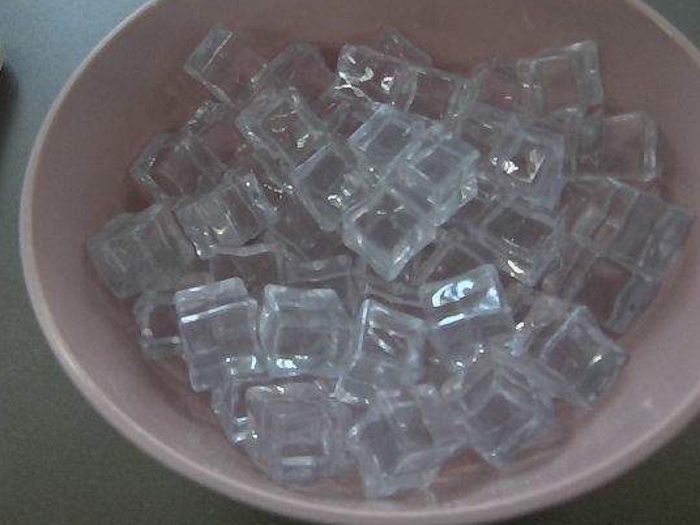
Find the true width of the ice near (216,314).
0.023 metres

